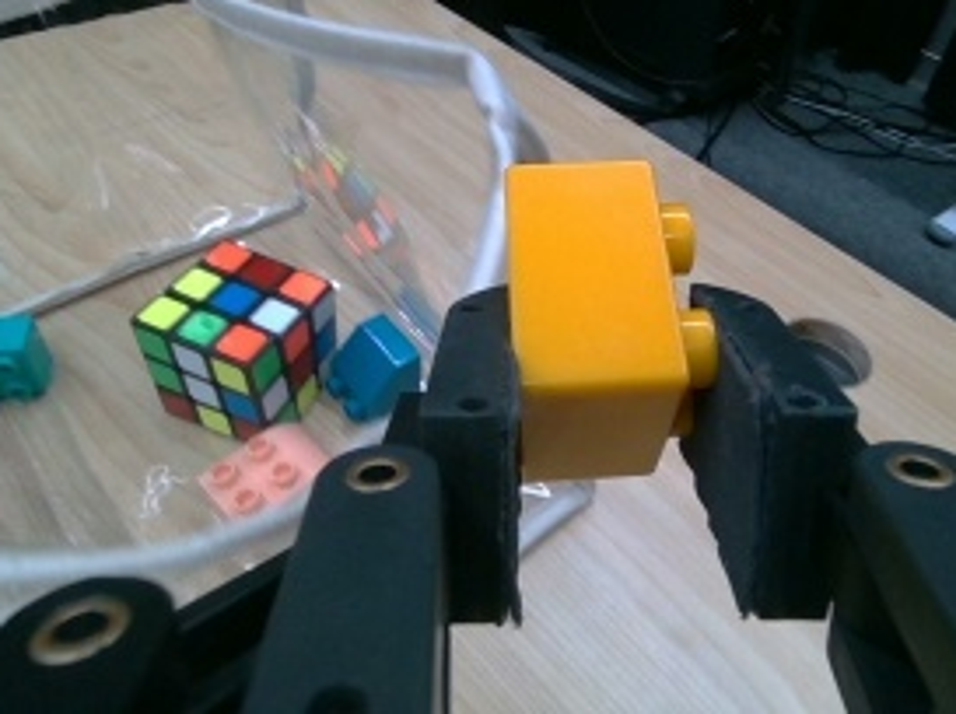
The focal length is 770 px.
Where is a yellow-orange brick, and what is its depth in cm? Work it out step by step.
Location: (590, 250)
Edges: (596, 163), (620, 474)
Size in pixels = √((620 − 596)² + (474 − 163)²) = 312 px
Real size ≈ 4.0 cm
Depth = focal length × real size / size in pixels = 770 × 4.0 / 312 = 9.9 cm
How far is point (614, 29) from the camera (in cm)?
175.0
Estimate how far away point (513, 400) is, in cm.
7.5
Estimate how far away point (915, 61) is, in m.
2.098
